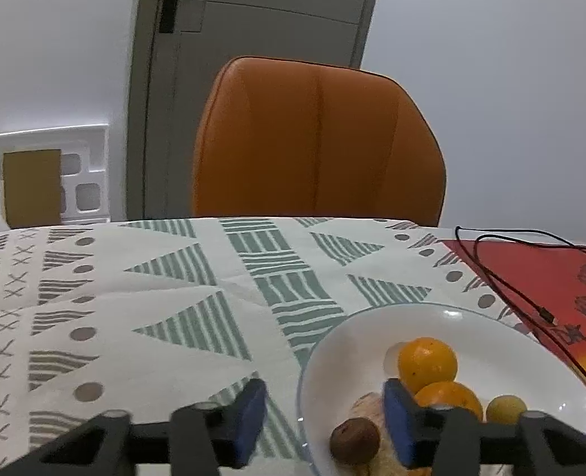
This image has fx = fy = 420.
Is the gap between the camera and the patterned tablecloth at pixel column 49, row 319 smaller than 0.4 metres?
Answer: yes
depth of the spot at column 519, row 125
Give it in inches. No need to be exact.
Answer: 35 inches
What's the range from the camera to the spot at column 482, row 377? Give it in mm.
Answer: 256 millimetres
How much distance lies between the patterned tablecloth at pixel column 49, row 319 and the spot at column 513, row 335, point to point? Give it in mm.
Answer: 332 millimetres
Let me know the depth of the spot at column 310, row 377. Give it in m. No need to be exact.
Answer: 0.21 metres
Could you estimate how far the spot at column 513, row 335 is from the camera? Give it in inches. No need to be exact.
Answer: 11 inches
